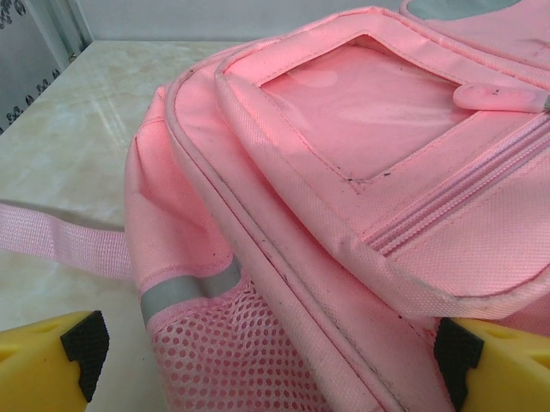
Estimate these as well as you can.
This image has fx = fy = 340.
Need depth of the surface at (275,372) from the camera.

9.5 cm

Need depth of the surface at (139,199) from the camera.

13.3 cm

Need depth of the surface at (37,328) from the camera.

7.8 cm

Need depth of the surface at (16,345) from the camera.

6.9 cm

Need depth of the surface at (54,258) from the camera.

20.1 cm

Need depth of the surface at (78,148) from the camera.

26.9 cm

